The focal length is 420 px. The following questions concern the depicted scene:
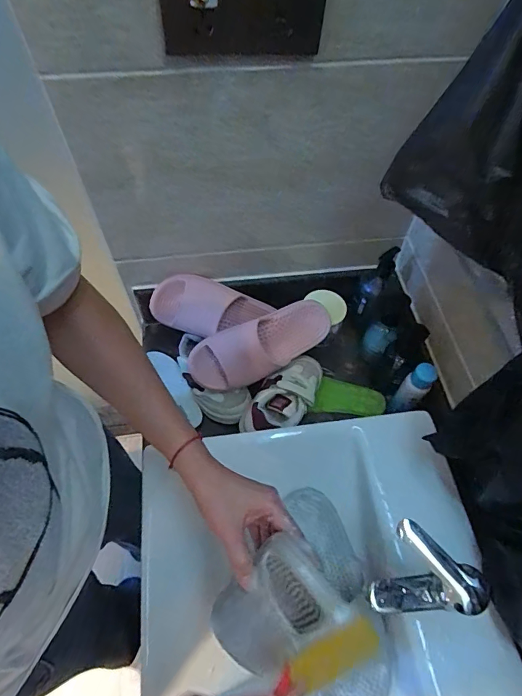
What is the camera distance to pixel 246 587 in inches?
14.91

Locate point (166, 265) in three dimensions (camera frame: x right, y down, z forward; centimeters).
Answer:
(-16.5, -14.5, 72.8)

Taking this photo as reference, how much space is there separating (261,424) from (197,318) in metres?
0.220

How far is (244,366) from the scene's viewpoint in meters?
0.660

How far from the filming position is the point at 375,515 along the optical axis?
1.824ft

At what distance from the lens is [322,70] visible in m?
0.454

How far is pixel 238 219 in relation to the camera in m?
0.658

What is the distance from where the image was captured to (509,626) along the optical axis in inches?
18.12

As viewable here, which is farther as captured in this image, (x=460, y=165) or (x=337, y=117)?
(x=337, y=117)

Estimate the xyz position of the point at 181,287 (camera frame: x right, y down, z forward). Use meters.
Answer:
(-0.134, -0.102, 0.709)

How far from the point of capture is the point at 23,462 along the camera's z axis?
242mm

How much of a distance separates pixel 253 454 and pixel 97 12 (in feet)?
1.771

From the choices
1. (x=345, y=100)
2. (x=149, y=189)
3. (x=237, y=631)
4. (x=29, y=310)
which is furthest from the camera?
(x=149, y=189)

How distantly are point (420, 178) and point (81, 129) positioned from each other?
0.392 meters

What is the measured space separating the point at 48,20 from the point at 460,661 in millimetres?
785

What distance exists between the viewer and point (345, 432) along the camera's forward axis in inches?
23.65

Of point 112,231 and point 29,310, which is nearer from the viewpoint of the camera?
point 29,310

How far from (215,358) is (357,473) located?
27.4 cm

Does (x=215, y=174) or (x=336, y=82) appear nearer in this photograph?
(x=336, y=82)

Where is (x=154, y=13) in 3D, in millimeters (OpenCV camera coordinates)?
(-102, -320, 399)

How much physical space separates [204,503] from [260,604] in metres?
0.102

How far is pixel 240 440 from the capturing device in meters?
0.618

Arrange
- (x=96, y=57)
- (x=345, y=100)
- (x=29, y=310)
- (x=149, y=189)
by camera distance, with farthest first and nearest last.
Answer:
(x=149, y=189) → (x=345, y=100) → (x=96, y=57) → (x=29, y=310)
